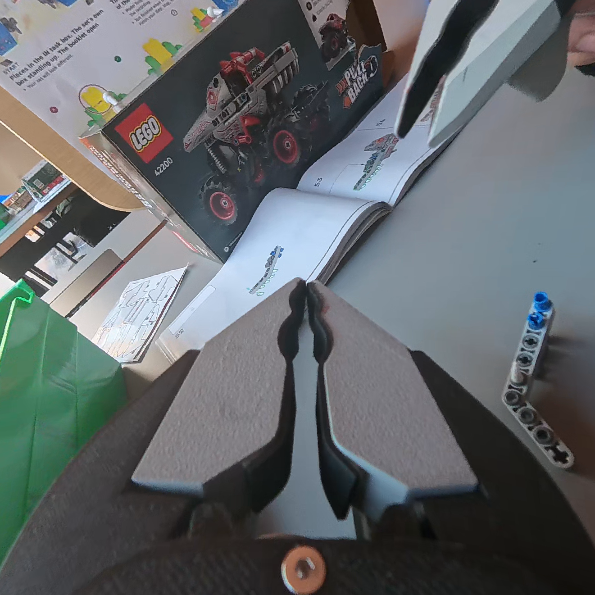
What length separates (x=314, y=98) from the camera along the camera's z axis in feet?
1.166

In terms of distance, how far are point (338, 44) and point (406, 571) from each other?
1.359 ft

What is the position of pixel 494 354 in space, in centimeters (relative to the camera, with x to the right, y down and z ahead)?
(9.1, 2.7, 16.3)

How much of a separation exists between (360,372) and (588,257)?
0.152 m

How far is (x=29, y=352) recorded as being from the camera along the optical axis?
0.220 metres

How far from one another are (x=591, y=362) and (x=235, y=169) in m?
0.287

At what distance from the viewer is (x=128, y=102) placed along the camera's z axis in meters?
0.278

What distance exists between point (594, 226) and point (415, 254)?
90mm

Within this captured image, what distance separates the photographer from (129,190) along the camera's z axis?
353 mm

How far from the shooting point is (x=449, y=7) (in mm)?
181

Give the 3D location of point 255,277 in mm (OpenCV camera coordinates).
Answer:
(-33, -15, 296)

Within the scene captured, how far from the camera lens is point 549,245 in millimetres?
184

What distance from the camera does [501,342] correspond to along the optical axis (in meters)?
0.165

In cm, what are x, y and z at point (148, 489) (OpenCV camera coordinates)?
(-2.6, 3.4, 6.3)

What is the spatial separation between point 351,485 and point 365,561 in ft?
0.066

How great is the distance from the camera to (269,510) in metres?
0.171

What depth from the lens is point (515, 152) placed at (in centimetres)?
24.1
